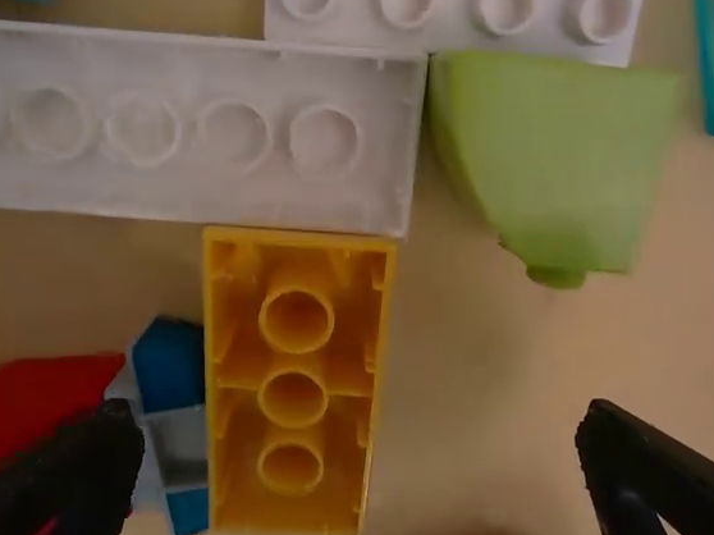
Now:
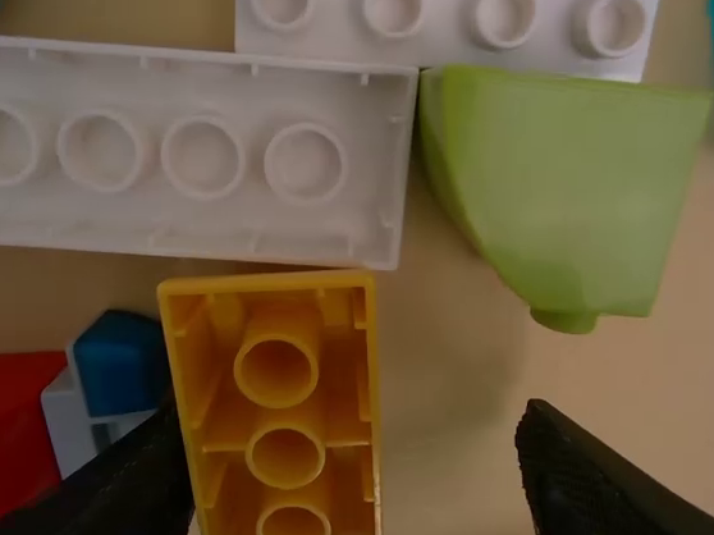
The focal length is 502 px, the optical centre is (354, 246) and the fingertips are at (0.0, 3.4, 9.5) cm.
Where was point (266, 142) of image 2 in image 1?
[291, 121]
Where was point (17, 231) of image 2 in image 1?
[69, 201]
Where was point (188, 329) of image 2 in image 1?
[224, 273]
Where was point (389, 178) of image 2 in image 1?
[401, 154]
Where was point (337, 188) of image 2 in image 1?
[354, 163]
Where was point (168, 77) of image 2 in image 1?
[204, 63]
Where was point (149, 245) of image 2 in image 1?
[185, 213]
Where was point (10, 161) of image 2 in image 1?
[62, 138]
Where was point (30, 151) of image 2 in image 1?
[81, 129]
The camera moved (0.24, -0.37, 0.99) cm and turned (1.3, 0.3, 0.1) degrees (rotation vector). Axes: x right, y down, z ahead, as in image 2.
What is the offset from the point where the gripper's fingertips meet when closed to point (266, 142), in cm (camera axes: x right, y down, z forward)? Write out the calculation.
Same point in image 1: (291, 121)
Lens distortion: small
With the camera's turn undone = (291, 121) rotated by (-1.3, -0.3, -0.1) degrees = (288, 133)
Disparity in x = 288 − 266 = 22 px
Pixels from centre = 288 − 354 = -66 px
Depth = (focal length × move right − pixels from centre × move ahead) / disparity = (502 × 0.24 − (-66) × 0.99) / 22 = (120.48 − (-65.34)) / 22 = 185.82 / 22 = 8.4 cm
Right of the camera = (x − centre x) × depth / focal length = (266 − 354) × 8.4 / 502 = -1.5 cm
Down from the camera = (y − centre y) × depth / focal length = (142 − 246) × 8.4 / 502 = -1.7 cm
Offset = (right, down, depth) − fingertips = (-1.5, -1.7, 8.4) − (0.0, 3.4, 9.5) = (-1.5, -5.1, -1.1) cm
If I closed now, would that point be between the fingertips? no
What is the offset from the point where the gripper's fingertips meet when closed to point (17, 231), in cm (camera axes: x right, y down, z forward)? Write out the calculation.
Same point in image 1: (69, 201)
Lens distortion: small
With the camera's turn undone = (69, 201) rotated by (-1.3, -0.3, -0.1) degrees = (66, 213)
Disparity in x = 66 − 17 = 49 px
Pixels from centre = 66 − 354 = -288 px
Depth = (focal length × move right − pixels from centre × move ahead) / disparity = (502 × 0.24 − (-288) × 0.99) / 49 = (120.48 − (-285.12)) / 49 = 405.6 / 49 = 8.3 cm
Right of the camera = (x − centre x) × depth / focal length = (17 − 354) × 8.3 / 502 = -5.6 cm
Down from the camera = (y − centre y) × depth / focal length = (231 − 246) × 8.3 / 502 = -0.2 cm
Offset = (right, down, depth) − fingertips = (-5.6, -0.2, 8.3) − (0.0, 3.4, 9.5) = (-5.6, -3.6, -1.2) cm
If I closed now, would that point be between the fingertips? no
